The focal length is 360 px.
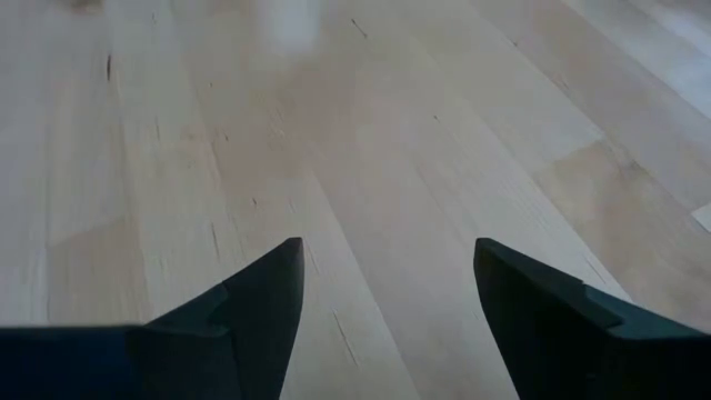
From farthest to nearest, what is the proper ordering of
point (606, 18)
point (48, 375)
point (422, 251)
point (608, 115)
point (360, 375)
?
point (606, 18) > point (608, 115) > point (422, 251) > point (360, 375) > point (48, 375)

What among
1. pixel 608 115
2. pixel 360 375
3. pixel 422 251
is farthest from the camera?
pixel 608 115

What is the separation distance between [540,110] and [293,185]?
13.6 cm

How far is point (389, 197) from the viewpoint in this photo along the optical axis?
0.575 feet

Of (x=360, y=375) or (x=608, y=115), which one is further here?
(x=608, y=115)

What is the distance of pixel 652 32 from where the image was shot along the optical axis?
0.682ft

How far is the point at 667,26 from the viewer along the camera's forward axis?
20.9 cm

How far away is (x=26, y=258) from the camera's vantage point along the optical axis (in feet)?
0.589

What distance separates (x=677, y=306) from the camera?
140mm

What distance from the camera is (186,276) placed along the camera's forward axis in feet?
0.547

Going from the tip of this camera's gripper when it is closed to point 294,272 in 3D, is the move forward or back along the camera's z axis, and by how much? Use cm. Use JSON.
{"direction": "back", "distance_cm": 1.8}

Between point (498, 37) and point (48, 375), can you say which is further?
point (498, 37)

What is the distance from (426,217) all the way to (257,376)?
0.115 metres

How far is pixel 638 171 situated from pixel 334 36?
18.6cm

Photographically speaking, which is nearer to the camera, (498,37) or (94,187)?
(94,187)

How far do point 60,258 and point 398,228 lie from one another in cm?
16.7

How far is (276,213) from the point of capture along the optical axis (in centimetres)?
17.7

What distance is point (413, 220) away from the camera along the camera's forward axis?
0.168m

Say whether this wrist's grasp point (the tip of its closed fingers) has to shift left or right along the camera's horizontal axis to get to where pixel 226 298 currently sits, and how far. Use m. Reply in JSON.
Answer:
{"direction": "left", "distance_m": 0.035}

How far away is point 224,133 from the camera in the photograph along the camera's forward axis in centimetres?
20.5

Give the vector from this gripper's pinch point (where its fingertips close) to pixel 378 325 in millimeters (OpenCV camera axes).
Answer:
(-1, 33, 39)

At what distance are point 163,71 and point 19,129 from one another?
0.094 meters

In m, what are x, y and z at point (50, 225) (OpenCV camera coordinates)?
(-0.160, 0.013, 0.188)

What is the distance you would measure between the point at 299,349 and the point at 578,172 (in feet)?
0.494

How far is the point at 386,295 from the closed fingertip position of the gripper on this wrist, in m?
0.049

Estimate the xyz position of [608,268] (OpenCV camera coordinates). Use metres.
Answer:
(0.105, 0.029, 0.149)

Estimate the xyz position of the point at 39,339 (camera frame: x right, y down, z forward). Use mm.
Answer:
(-30, 13, 34)
